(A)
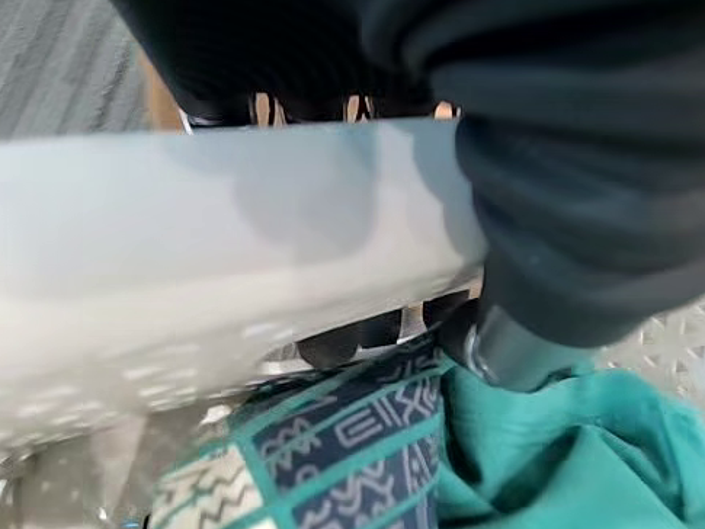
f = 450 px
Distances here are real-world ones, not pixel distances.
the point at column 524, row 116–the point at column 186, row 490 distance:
9.6 centimetres
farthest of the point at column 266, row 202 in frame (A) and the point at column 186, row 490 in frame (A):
the point at column 186, row 490 in frame (A)
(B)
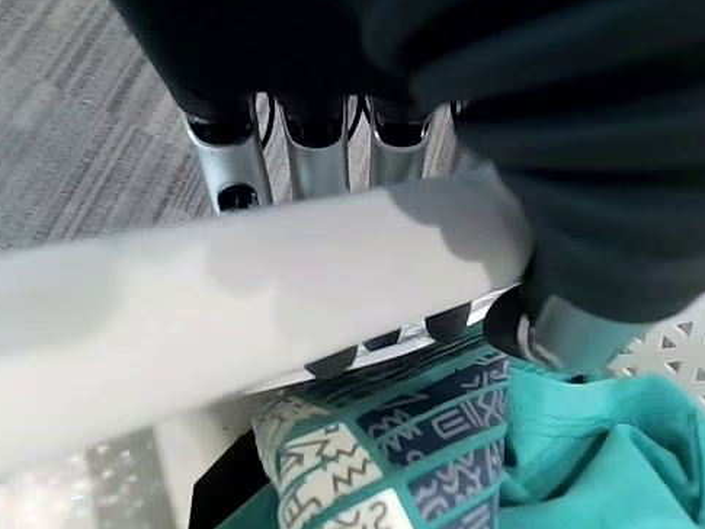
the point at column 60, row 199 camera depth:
59.2 centimetres
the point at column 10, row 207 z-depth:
57.3 centimetres
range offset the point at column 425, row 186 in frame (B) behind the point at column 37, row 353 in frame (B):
2.6 centimetres
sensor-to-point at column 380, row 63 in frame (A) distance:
7.0 centimetres
